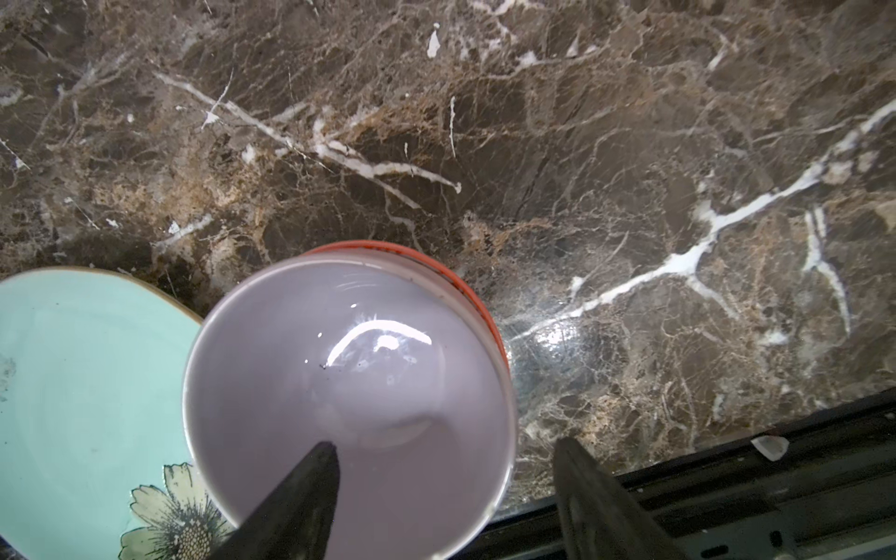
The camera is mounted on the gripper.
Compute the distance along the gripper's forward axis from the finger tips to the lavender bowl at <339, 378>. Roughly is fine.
5 cm
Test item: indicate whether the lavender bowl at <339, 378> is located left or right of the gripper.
left
